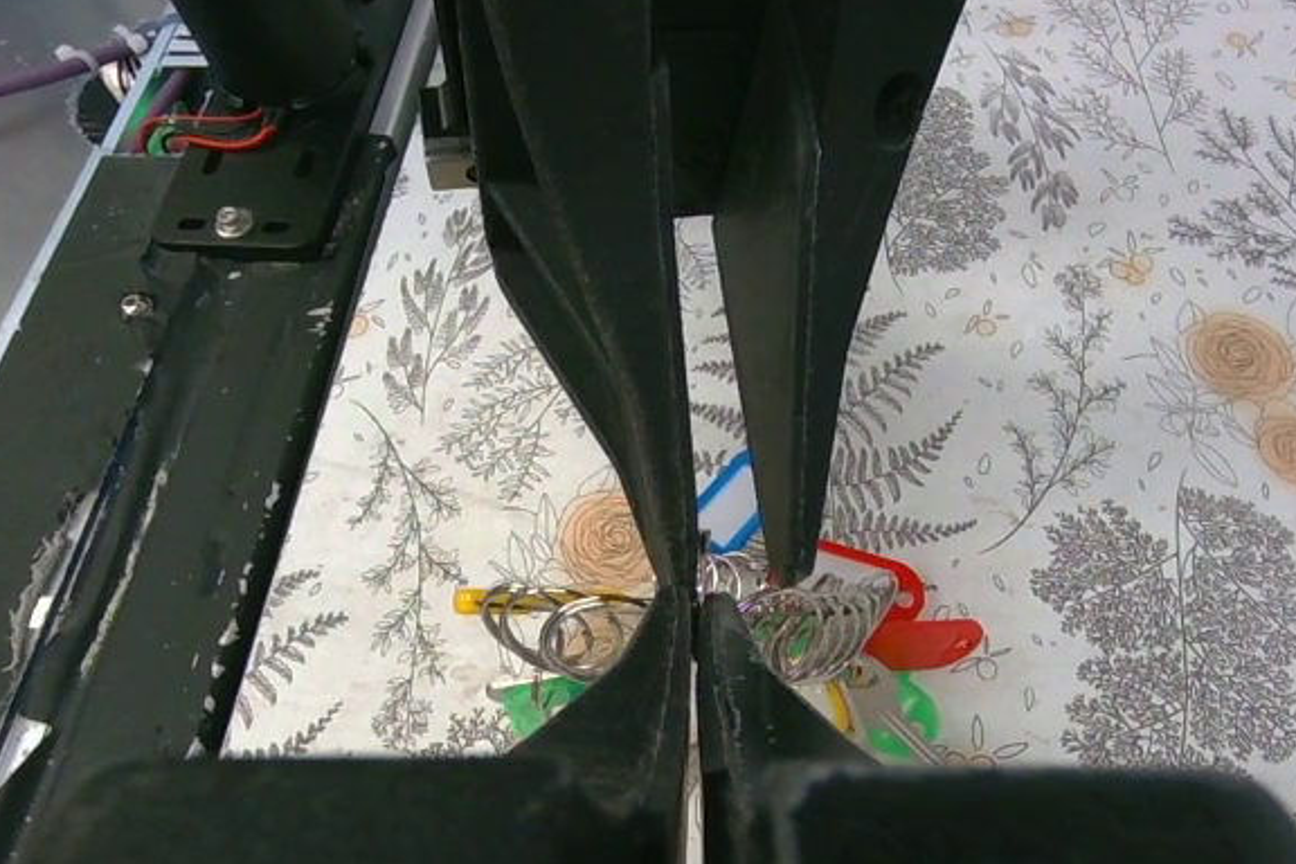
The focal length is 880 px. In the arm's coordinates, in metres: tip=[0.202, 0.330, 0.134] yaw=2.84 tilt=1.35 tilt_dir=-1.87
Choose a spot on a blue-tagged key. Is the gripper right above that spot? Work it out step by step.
Blue-tagged key: pixel (730, 500)
Going straight down, the gripper lands at: (710, 763)
Gap right in the picture ≈ 0.007 m
Gap up in the picture ≈ 0.087 m
Picture right, in the arm's axes = (cos(yaw), sin(yaw)) = (cos(2.84), sin(2.84)) = (-0.955, 0.297)
Picture up, in the arm's axes = (-sin(yaw), cos(yaw)) = (-0.297, -0.955)
Move = gap right × picture right + gap up × picture up = 0.007 × (-0.955, 0.297) + 0.087 × (-0.297, -0.955) = (-0.033, -0.081) m
New position = tip + move = (0.202, 0.330) + (-0.033, -0.081) = (0.169, 0.249) m
Length of the move = √((-0.033)² + (-0.081)²) = 0.087 m
Lined up (within 0.02 m)? 0.087 ≥ 0.02, so no
